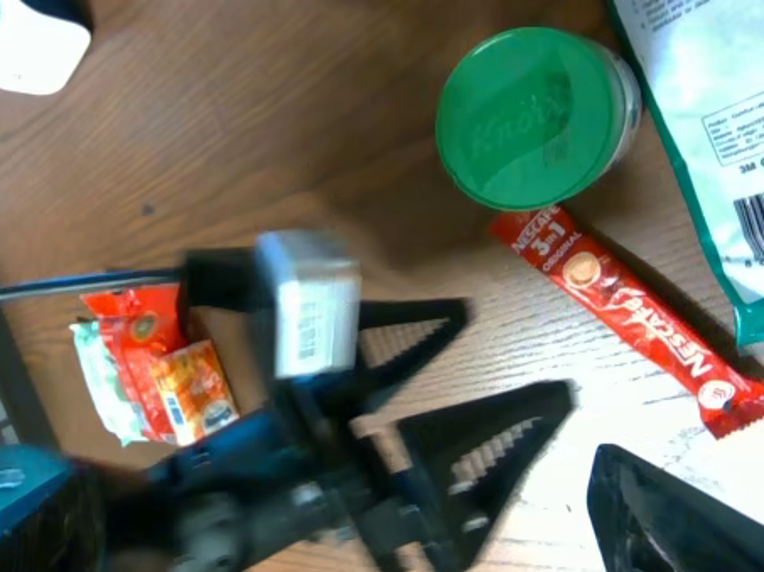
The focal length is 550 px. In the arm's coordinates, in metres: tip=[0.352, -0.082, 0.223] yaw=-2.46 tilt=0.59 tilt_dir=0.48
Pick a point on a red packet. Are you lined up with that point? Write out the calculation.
Red packet: at (562, 252)
Where the gripper would land: (582, 255)
Gap right in the image ~ -0.010 m
Gap up in the image ~ 0.000 m
Image right, in the arm's axes = (cos(yaw), sin(yaw)) = (cos(-2.46), sin(-2.46)) = (-0.777, -0.630)
Image up, in the arm's axes = (-sin(yaw), cos(yaw)) = (0.630, -0.777)
Move = gap right * image right + gap up * image up = -0.010 * (-0.777, -0.630) + 0.000 * (0.630, -0.777) = (0.008, 0.006) m
Target = tip + move = (0.352, -0.082) + (0.008, 0.006) = (0.360, -0.076) m
Length of the move = sqrt(0.008**2 + 0.006**2) = 0.010 m
Lined up (within 0.02 m)? 0.010 < 0.02, so yes
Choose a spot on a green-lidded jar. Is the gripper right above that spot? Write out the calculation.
Green-lidded jar: at (540, 110)
Where the gripper would land: (582, 255)
Gap right in the image ~ -0.009 m
Gap up in the image ~ 0.067 m
Image right, in the arm's axes = (cos(yaw), sin(yaw)) = (cos(-2.46), sin(-2.46)) = (-0.777, -0.630)
Image up, in the arm's axes = (-sin(yaw), cos(yaw)) = (0.630, -0.777)
Move = gap right * image right + gap up * image up = -0.009 * (-0.777, -0.630) + 0.067 * (0.630, -0.777) = (0.049, -0.046) m
Target = tip + move = (0.352, -0.082) + (0.049, -0.046) = (0.401, -0.128) m
Length of the move = sqrt(0.049**2 + (-0.046)**2) = 0.067 m
Lined up (within 0.02 m)? 0.067 >= 0.02, so no
